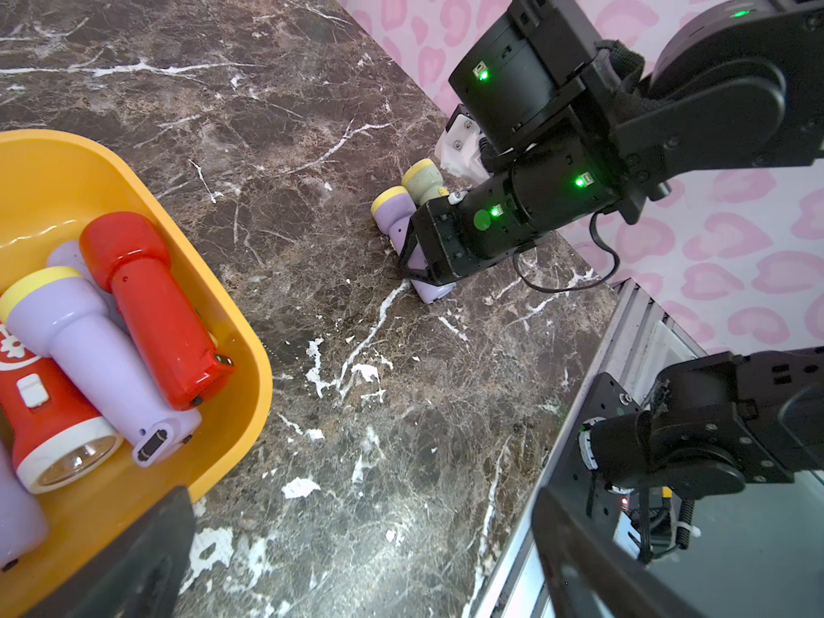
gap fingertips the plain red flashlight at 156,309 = 0.166 metres.
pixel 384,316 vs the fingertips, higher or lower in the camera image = Higher.
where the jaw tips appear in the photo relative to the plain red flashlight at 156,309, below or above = Below.
